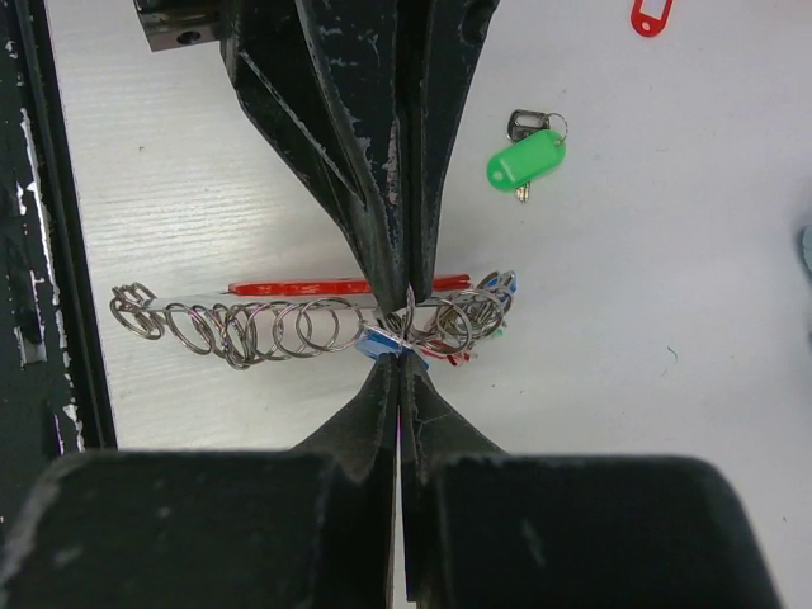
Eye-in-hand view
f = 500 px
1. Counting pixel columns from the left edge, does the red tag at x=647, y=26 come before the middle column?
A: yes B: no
B
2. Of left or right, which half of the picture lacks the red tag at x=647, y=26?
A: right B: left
B
